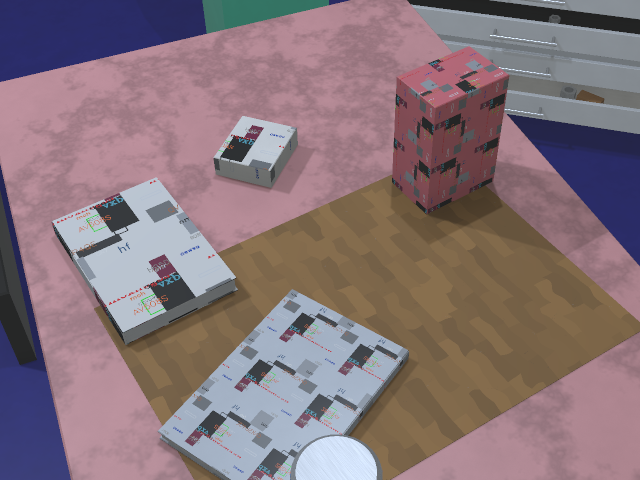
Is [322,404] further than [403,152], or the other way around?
[403,152]

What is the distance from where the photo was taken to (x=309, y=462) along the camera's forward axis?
25.61 inches

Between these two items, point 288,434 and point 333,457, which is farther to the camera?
point 288,434

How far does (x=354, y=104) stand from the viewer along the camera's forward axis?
3.736 feet

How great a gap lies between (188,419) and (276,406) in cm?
7.9

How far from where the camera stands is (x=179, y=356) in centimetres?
87.1

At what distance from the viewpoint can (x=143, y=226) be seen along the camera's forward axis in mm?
968

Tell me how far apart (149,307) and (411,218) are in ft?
0.987

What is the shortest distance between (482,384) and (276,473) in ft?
0.691

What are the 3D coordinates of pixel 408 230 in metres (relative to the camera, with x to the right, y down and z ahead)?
(0.096, -0.010, 0.981)

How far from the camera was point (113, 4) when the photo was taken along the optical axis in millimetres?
3061

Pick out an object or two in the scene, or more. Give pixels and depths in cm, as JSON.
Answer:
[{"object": "book", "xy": [143, 259], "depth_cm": 93.4}]

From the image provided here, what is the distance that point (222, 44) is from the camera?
4.062 feet

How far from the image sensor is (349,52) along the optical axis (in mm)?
1218

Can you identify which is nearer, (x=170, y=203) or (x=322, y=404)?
(x=322, y=404)

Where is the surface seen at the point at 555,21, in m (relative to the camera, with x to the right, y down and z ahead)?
(0.622, -0.577, 2.396)

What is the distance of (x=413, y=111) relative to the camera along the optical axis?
930mm

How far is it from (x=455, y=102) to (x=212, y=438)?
0.401 metres
